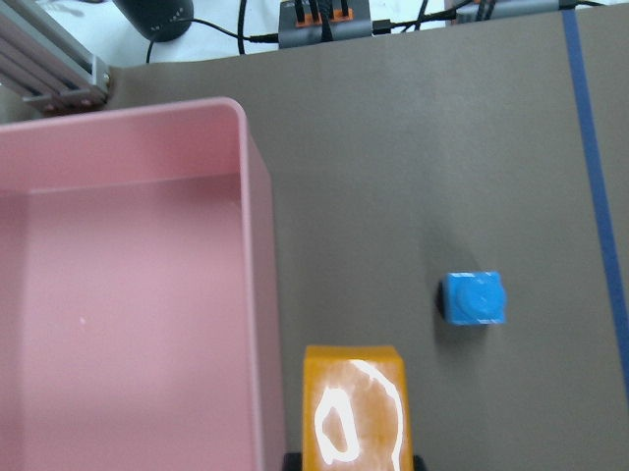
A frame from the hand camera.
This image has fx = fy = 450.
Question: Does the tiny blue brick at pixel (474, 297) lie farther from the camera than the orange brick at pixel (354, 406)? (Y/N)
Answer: Y.

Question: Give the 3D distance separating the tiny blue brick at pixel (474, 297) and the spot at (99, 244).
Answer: Around 28.4 cm.

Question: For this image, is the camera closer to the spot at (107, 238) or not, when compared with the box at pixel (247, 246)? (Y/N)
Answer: N.

